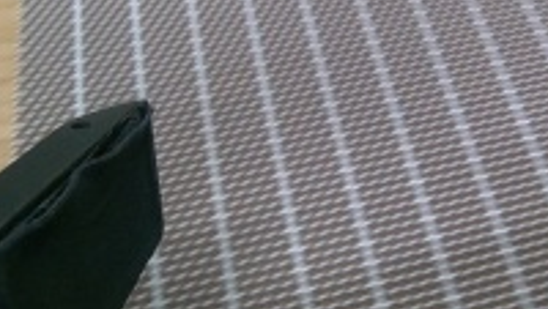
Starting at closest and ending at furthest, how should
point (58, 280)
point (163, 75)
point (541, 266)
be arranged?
point (58, 280)
point (541, 266)
point (163, 75)

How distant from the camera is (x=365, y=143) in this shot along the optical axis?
0.122 meters

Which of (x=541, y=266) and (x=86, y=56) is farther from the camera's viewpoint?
(x=86, y=56)

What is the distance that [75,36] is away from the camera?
0.142 metres

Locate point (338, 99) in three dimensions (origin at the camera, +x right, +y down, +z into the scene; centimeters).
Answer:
(1.4, -1.2, 12.7)

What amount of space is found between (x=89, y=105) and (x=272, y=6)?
45mm

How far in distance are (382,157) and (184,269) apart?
1.69 inches

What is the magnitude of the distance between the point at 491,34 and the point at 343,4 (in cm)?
3.5

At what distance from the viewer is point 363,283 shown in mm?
111

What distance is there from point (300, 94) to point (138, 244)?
5.3 centimetres

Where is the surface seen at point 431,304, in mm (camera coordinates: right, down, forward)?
(29, 27, 107)

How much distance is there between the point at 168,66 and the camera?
0.135 m

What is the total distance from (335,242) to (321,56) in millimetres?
42

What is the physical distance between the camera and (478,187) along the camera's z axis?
4.52 inches

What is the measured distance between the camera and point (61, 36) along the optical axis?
0.142 meters

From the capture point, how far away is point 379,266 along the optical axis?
0.112m

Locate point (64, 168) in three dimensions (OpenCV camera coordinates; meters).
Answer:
(-0.024, 0.001, 0.075)

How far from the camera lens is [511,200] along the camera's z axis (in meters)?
0.113

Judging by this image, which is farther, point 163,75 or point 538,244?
point 163,75

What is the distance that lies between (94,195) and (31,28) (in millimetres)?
81

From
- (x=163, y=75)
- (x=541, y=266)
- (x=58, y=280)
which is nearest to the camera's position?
(x=58, y=280)

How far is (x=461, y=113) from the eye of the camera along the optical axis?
12.1cm

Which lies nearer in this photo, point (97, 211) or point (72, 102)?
point (97, 211)
